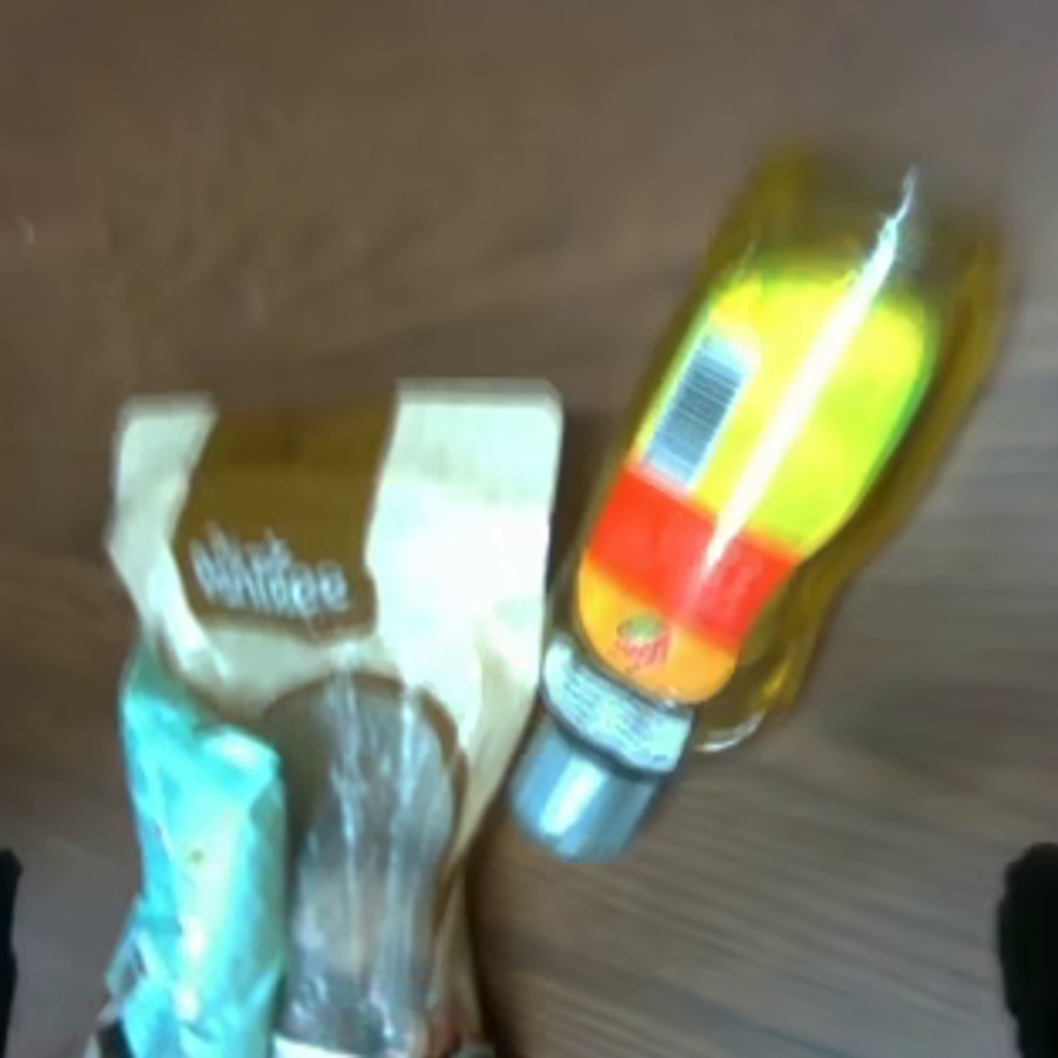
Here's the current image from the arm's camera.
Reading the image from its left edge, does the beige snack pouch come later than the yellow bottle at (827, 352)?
no
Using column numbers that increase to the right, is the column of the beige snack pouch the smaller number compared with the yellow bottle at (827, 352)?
yes
